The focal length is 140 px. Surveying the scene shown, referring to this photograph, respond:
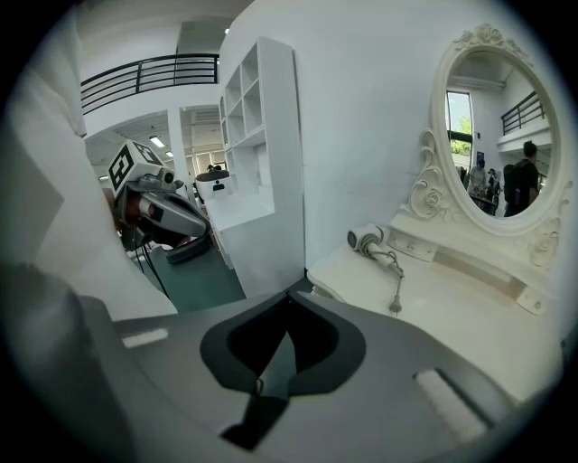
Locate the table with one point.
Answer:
(452,313)

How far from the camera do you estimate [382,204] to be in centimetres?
56.9

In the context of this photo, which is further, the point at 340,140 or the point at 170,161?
the point at 170,161

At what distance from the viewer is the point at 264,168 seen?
4.365 ft

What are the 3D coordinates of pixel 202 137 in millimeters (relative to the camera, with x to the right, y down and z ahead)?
(-3102, -3250, 3851)

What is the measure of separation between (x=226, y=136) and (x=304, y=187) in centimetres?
107.6

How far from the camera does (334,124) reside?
1.987 ft

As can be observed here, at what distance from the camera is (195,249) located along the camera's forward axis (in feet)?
5.519

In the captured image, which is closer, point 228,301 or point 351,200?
point 351,200

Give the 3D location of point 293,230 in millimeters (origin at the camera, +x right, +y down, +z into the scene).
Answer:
(33, 9, 1036)

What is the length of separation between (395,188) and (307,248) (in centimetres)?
81.4

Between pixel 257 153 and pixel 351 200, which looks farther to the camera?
pixel 257 153

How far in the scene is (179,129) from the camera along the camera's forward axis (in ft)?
5.467

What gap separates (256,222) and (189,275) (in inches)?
53.08

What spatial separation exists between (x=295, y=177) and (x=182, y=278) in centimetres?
171.7

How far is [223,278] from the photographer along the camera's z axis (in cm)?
140.3

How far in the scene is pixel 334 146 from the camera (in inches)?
26.08

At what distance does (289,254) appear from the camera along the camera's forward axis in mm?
1093
